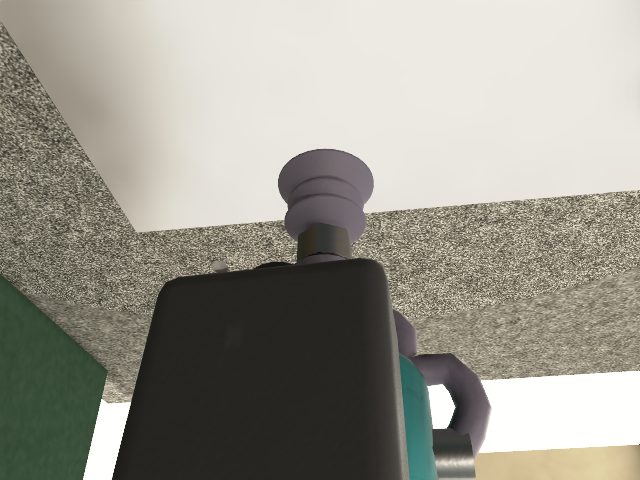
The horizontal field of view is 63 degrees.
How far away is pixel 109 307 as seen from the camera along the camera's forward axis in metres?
2.741

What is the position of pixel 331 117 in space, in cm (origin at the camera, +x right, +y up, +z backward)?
(1.5, 15.8, -66.6)

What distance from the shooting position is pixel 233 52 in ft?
1.926

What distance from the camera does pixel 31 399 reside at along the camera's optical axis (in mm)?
2606

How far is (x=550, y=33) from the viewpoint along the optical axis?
0.578m

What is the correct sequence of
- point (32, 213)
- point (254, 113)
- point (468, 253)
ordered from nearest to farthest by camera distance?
1. point (254, 113)
2. point (32, 213)
3. point (468, 253)

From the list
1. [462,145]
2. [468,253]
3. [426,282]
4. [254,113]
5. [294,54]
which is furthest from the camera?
[426,282]

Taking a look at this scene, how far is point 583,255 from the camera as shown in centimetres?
245.8

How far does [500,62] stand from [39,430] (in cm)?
288.1

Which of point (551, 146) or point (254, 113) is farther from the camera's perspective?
point (551, 146)

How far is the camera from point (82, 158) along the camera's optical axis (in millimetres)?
1871

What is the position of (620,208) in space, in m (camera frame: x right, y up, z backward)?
(1.268, 0.133, -2.180)

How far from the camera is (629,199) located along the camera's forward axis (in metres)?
2.134

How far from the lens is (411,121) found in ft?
2.214

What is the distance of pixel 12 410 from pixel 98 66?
96.09 inches

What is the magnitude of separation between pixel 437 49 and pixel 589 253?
2196mm

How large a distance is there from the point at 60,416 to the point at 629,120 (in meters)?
3.048

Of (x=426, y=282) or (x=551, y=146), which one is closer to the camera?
(x=551, y=146)

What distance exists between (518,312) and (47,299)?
2.530 meters

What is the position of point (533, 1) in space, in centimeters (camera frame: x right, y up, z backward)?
(22.6, 25.3, -54.8)

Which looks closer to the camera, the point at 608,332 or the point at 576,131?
the point at 576,131

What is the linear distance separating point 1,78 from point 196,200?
1211 mm

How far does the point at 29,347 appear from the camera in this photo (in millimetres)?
2624
